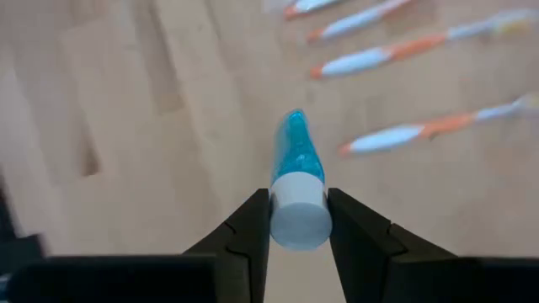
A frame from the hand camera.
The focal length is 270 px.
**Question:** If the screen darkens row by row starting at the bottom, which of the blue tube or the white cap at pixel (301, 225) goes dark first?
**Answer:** the white cap

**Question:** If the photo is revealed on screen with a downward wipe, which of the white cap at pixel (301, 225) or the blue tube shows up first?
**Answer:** the blue tube

